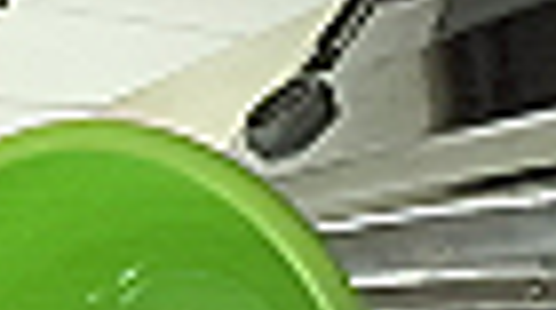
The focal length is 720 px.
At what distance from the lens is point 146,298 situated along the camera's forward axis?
17.2cm

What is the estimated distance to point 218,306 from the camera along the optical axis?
0.547ft

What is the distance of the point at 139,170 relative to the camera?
135mm

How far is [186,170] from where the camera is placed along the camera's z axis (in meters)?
0.130

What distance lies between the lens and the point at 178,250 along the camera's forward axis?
16.2 centimetres

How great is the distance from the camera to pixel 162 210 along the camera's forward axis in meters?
0.150

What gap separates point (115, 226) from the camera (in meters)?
0.157
